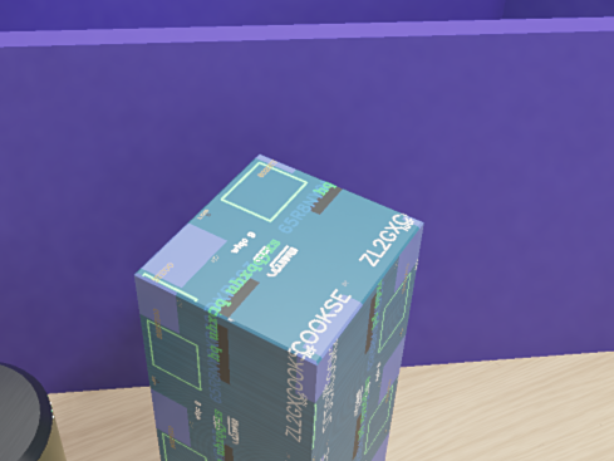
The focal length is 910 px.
Tell me how far into the scene the box located at column 276, row 373 sits, measured from the camera. I need it in meters. A rough figure will do. 0.30 m.
Estimate the distance from the camera to the point at column 575, row 313. I need it in meters. A rough figure will do. 0.51 m.
For this image, determine the depth of the point at column 442, row 225. I need it in meters. A rough figure will do. 0.45 m.
